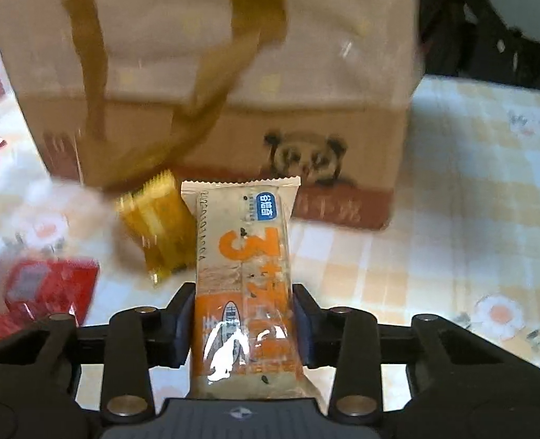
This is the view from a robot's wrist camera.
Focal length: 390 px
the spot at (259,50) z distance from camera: 17.5 centimetres
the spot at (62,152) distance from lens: 28.0 centimetres
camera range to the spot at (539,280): 18.9 centimetres
